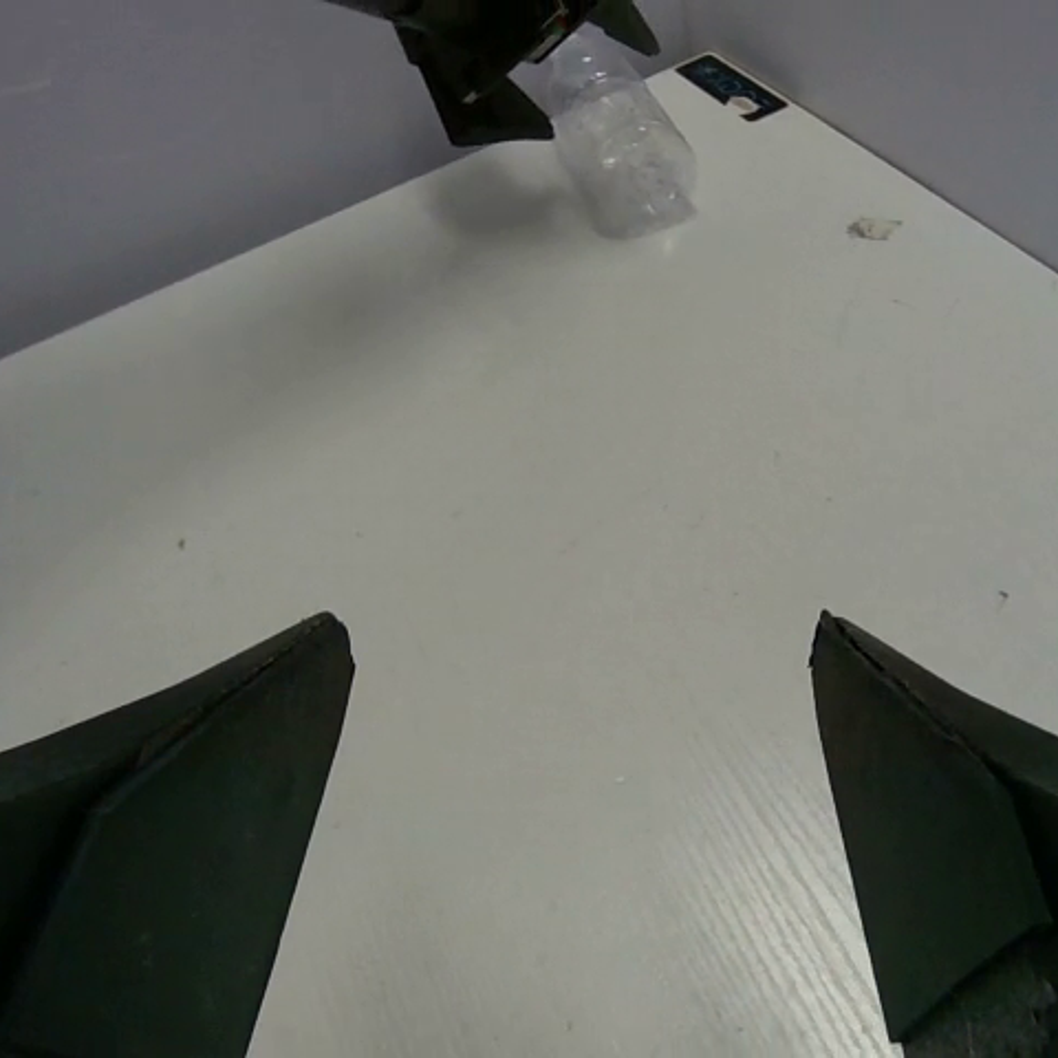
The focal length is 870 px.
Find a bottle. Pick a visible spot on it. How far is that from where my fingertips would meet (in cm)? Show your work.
Where the fingertips would meet: pixel (578, 638), depth ≈ 14.9 cm
Bottle: pixel (627, 155), depth ≈ 60.4 cm
Forward = object depth − fingertip depth = 60.4 − 14.9 = 45.5 cm
Right of the fingertips ≈ 1.4 cm
Down from the fingertips ≈ -28.8 cm
Straight-line distance = √(forward² + right² + down²) = √(45.5² + 1.4² + (-28.8)²) = 53.9 cm
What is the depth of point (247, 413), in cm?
51.6
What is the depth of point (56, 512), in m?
0.49
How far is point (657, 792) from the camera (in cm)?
34.1
